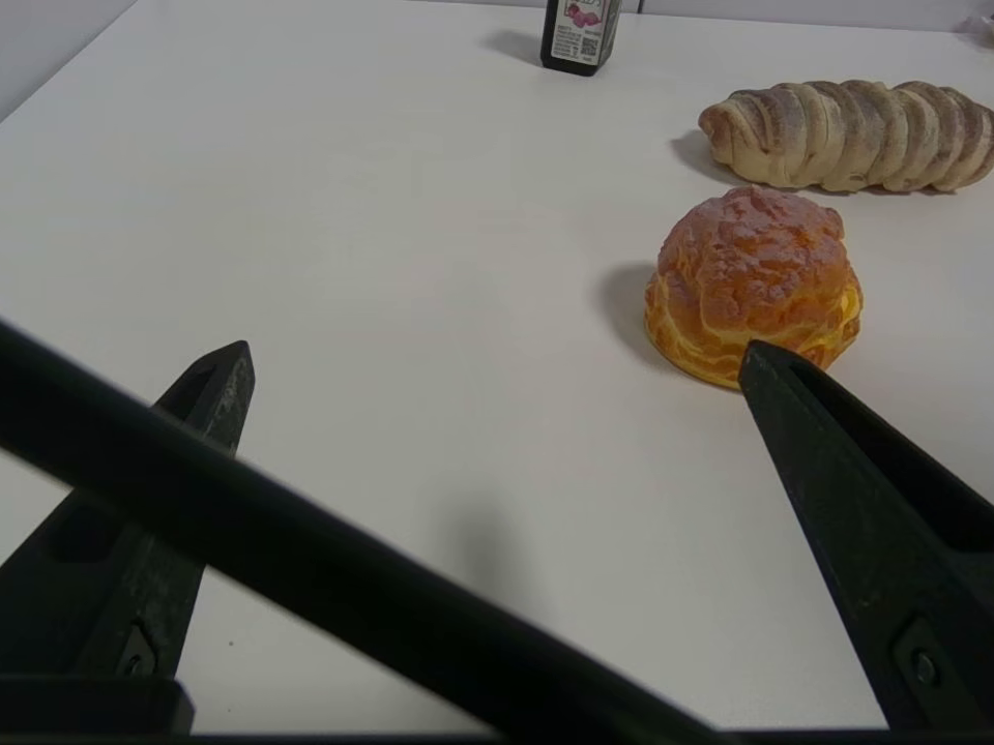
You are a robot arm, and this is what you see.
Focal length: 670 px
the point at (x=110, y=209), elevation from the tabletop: 0.000 m
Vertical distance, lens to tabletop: 0.170 m
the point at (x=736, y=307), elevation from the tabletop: 0.035 m
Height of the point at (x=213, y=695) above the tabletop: 0.000 m
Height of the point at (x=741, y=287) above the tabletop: 0.041 m
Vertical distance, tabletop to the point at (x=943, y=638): 0.099 m
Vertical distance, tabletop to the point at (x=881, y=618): 0.091 m
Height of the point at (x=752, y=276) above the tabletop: 0.045 m
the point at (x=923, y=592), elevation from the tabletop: 0.100 m
